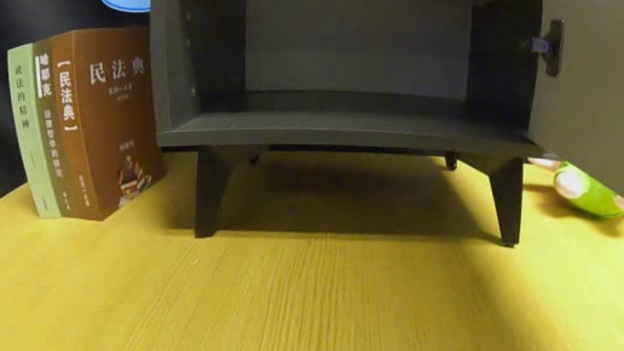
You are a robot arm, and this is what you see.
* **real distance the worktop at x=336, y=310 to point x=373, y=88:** 39.5 cm.
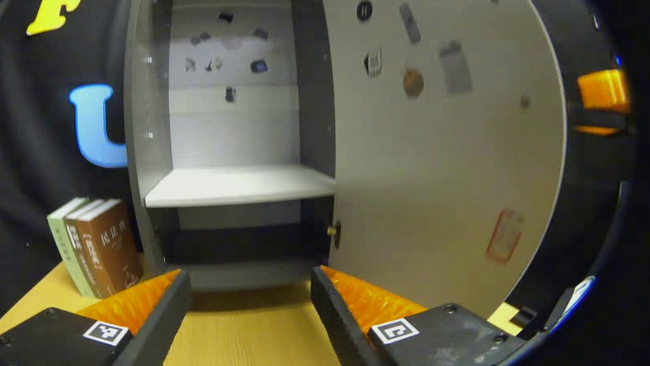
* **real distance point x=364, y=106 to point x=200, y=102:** 45.8 cm.
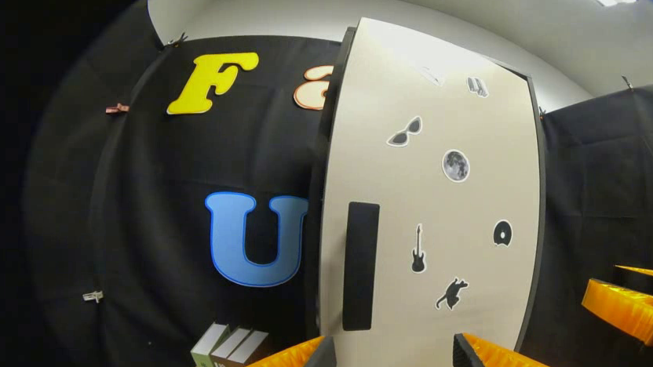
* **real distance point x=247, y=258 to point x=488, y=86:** 77.3 cm.
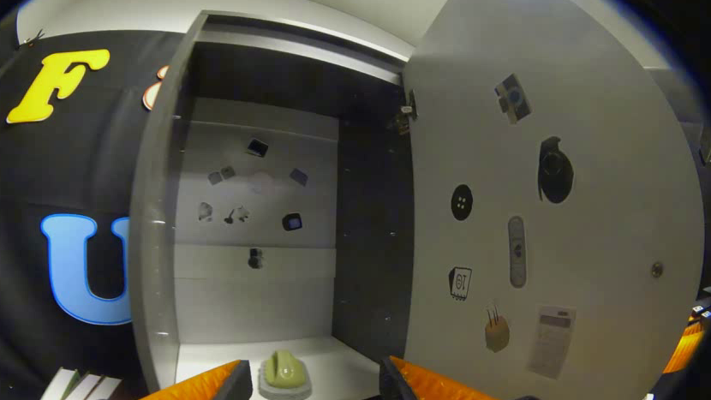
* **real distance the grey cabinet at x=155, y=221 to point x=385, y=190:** 36.9 cm.
